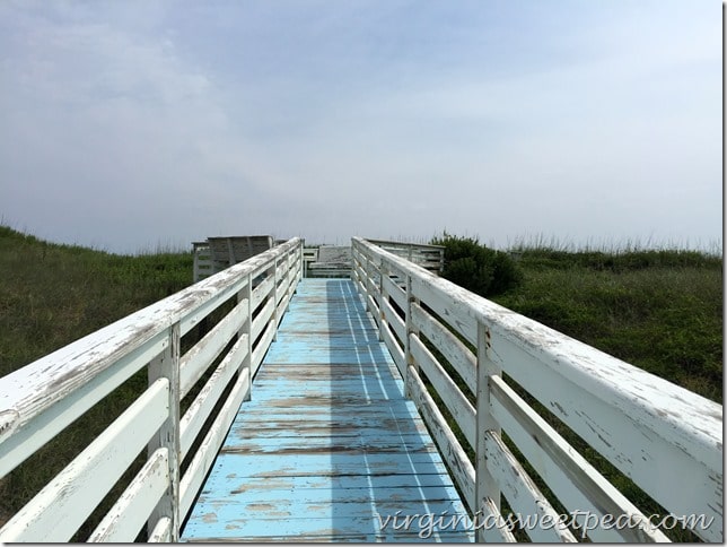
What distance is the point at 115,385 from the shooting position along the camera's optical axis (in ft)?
4.49

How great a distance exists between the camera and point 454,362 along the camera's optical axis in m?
2.46

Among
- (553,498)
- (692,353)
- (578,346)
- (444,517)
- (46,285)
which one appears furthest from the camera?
(46,285)

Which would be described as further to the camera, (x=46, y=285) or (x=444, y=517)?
(x=46, y=285)

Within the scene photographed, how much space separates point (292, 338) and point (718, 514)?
5.38 meters

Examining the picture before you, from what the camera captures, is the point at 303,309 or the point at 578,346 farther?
the point at 303,309

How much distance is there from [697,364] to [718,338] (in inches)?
36.8

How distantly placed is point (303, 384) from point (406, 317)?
109 centimetres

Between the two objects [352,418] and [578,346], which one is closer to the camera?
[578,346]

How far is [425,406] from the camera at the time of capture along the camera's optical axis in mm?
3182

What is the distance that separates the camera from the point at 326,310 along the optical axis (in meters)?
7.97

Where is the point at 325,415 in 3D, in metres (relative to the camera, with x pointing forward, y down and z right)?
(3.51, 1.01, -0.27)

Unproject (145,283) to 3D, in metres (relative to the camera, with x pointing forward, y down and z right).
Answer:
(10.81, 0.21, -4.79)

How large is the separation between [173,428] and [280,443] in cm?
128

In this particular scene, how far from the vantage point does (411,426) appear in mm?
3338

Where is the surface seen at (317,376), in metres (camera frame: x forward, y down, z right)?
(4.41, 0.92, -0.41)

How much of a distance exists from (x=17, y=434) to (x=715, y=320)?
9.98 metres

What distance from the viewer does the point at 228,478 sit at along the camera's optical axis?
2.62 m

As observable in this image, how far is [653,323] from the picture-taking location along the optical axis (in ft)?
28.8

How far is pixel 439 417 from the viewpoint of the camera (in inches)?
113

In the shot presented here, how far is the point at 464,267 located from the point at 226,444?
10646 millimetres

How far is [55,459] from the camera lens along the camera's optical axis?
3.83 metres

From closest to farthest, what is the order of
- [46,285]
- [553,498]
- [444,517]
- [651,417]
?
[651,417], [444,517], [553,498], [46,285]
